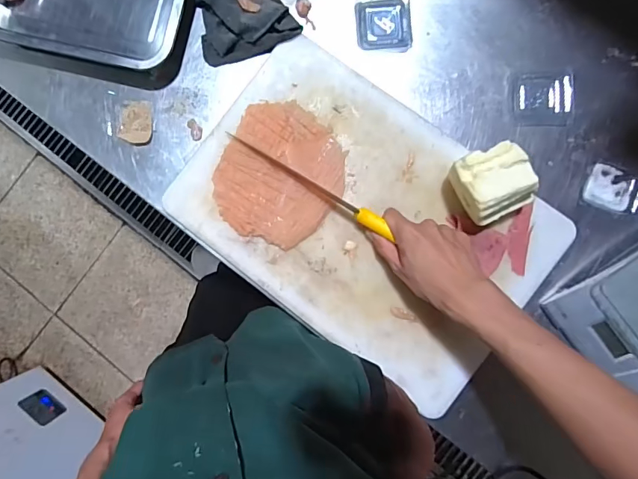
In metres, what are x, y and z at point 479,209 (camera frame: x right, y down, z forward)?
(0.170, -0.034, 0.465)

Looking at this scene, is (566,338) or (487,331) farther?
(566,338)

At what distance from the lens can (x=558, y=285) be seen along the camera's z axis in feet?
1.826

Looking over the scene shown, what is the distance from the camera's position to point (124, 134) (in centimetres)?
55.2

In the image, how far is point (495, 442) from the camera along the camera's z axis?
1.847 feet

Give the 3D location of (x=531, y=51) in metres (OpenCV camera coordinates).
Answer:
(0.272, -0.244, 0.550)

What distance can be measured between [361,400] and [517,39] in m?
0.484

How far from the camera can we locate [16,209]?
4.634 ft

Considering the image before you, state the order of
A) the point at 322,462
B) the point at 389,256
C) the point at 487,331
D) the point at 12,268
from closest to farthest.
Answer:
the point at 322,462 < the point at 487,331 < the point at 389,256 < the point at 12,268

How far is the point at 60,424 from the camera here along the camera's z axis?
3.937ft

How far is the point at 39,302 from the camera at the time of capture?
4.632 feet

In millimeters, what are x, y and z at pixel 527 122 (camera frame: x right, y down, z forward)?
(265, -153, 555)

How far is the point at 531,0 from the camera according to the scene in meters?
0.555

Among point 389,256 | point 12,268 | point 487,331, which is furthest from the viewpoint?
point 12,268

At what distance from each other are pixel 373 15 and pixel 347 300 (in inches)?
14.75

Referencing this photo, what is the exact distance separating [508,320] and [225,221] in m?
0.338

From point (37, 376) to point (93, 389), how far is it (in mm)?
184

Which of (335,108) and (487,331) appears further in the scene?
(335,108)

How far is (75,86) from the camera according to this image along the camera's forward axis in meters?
0.550

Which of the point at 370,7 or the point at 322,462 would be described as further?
the point at 370,7

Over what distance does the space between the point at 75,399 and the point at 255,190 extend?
3.830 ft

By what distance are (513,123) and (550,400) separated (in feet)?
1.108

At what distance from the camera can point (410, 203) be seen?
545 mm
